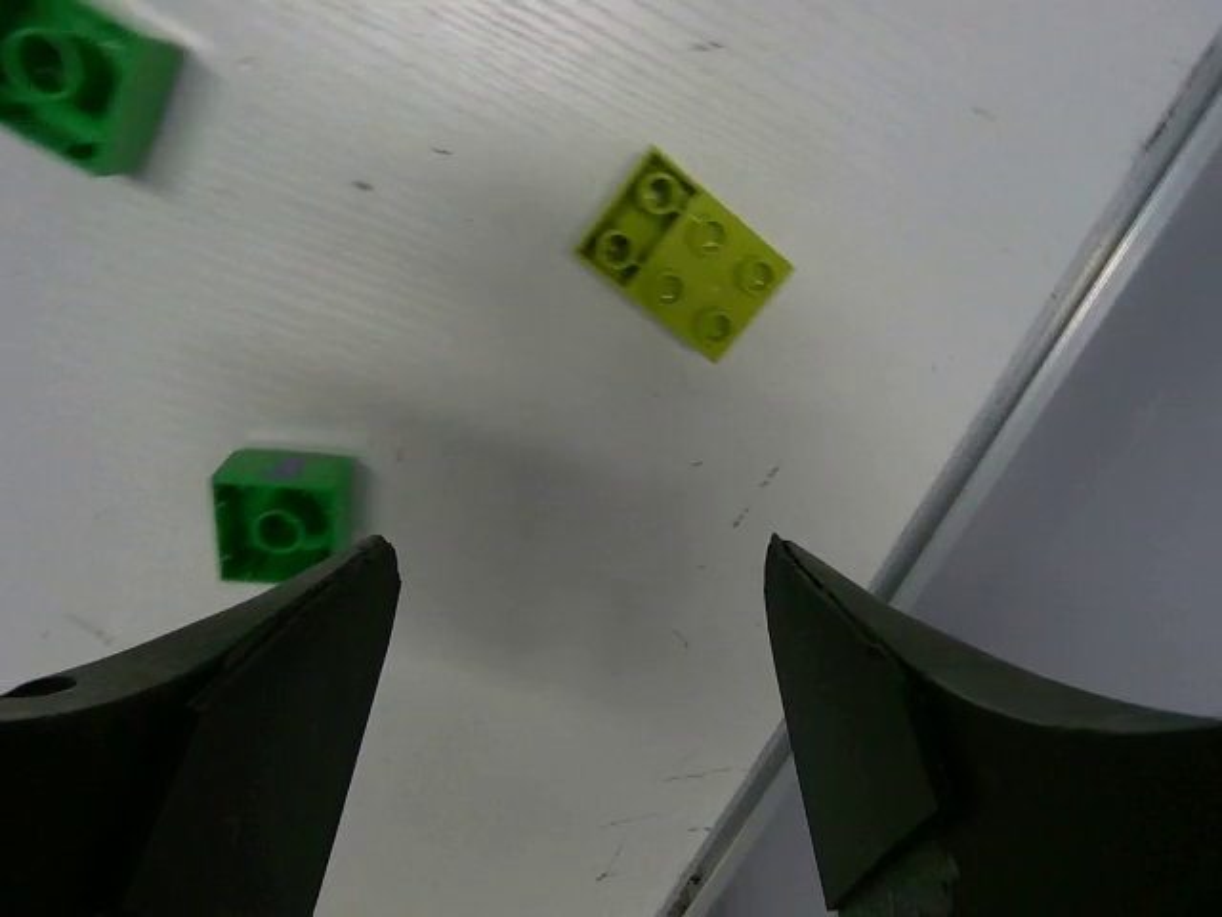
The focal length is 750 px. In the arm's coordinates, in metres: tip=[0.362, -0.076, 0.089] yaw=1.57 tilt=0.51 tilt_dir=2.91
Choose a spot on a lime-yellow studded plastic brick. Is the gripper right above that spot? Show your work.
Lime-yellow studded plastic brick: at (669, 243)
Spot straight below the gripper: (558, 427)
Offset right in the image ≈ 0.028 m
Offset up in the image ≈ 0.053 m
Image right, in the arm's axes = (cos(yaw), sin(yaw)) = (cos(1.57), sin(1.57)) = (0.001, 1.000)
Image up, in the arm's axes = (-sin(yaw), cos(yaw)) = (-1.000, 0.001)
Move = offset right · image right + offset up · image up = 0.028 · (0.001, 1.000) + 0.053 · (-1.000, 0.001) = (-0.053, 0.028) m
Goal = tip + move = (0.362, -0.076) + (-0.053, 0.028) = (0.309, -0.048) m
Length of the move = √((-0.053)² + 0.028²) = 0.060 m
Lined up (within 0.02 m)? 0.060 ≥ 0.02, so no
